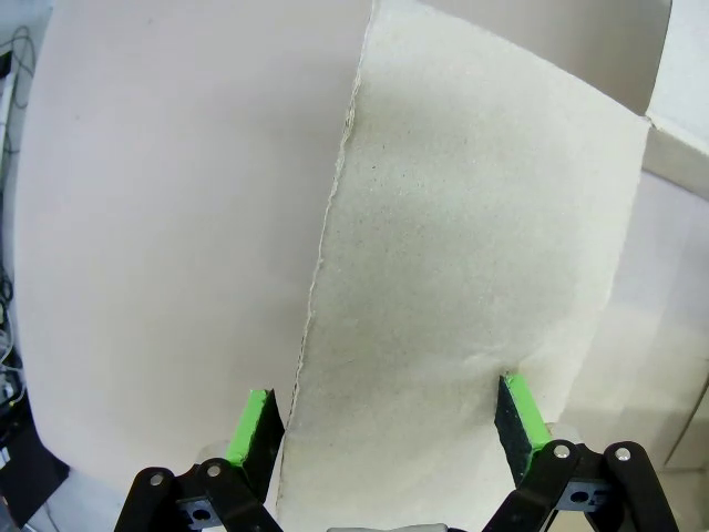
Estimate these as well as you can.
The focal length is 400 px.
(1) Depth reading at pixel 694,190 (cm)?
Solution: 21.3 cm
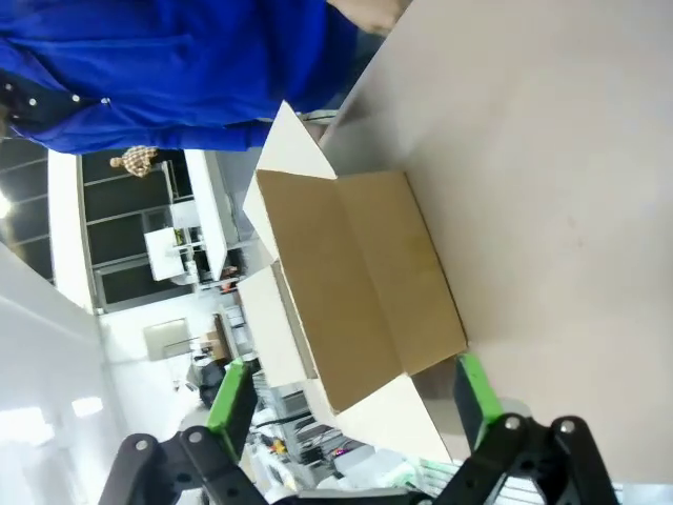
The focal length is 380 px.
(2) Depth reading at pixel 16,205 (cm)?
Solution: 425.5 cm
